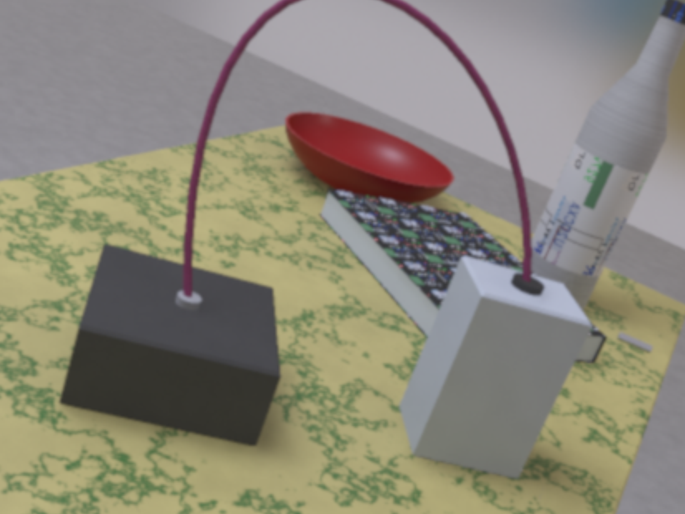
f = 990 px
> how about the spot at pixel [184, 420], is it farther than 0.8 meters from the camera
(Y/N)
N
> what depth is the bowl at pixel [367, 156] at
around 1.165 meters
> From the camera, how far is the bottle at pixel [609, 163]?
around 0.906 meters
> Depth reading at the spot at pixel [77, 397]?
around 0.542 meters
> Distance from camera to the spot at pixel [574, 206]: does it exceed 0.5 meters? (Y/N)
Y
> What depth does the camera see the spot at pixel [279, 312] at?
around 0.743 meters
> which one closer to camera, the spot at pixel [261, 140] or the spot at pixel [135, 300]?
the spot at pixel [135, 300]
